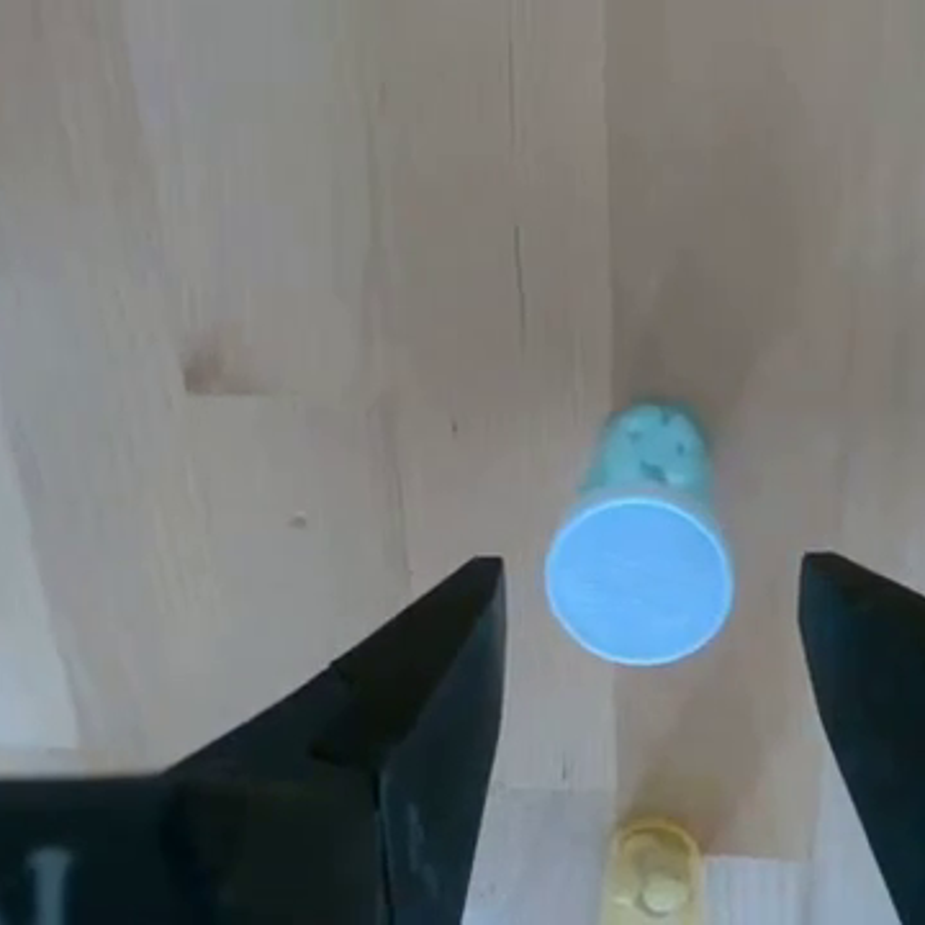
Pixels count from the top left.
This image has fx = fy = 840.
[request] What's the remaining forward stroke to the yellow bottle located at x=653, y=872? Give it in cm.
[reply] 5.3
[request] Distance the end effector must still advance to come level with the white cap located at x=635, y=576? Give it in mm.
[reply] 7
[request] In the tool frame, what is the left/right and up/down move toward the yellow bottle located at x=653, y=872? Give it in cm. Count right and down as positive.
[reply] [0.8, 10.3]
